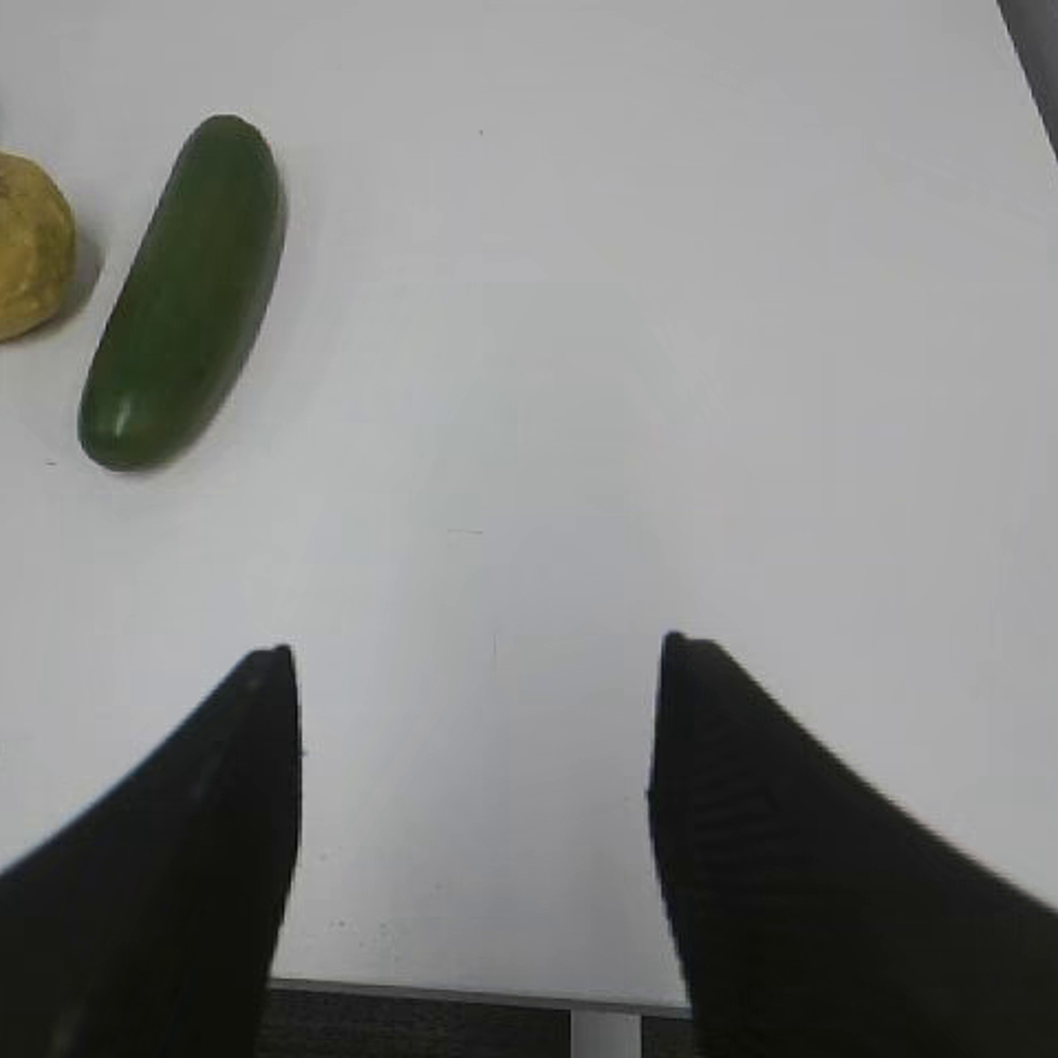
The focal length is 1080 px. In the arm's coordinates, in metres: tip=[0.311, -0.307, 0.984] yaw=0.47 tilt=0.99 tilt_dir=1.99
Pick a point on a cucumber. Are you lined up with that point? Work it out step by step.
Cucumber: pixel (181, 287)
Going straight down, the gripper lands at: (396, 998)
Gap right in the picture ~ -0.088 m
Gap up in the picture ~ 0.239 m
Picture right, in the arm's axes = (cos(yaw), sin(yaw)) = (cos(0.47), sin(0.47)) = (0.892, 0.453)
Picture up, in the arm's axes = (-sin(yaw), cos(yaw)) = (-0.453, 0.892)
Move = gap right * picture right + gap up * picture up = -0.088 * (0.892, 0.453) + 0.239 * (-0.453, 0.892) = (-0.187, 0.173) m
Target = tip + move = (0.311, -0.307) + (-0.187, 0.173) = (0.124, -0.134) m
Length of the move = sqrt((-0.187)**2 + 0.173**2) = 0.255 m
Lined up (within 0.02 m)? 0.255 >= 0.02, so no
